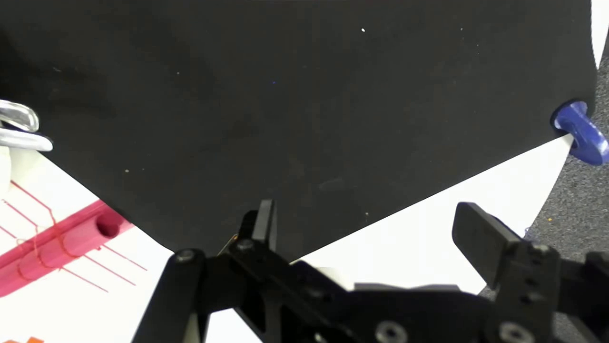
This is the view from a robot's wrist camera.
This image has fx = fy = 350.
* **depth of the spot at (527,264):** 10.2 cm
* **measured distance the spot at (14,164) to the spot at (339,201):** 28.5 cm
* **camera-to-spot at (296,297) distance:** 8.8 cm
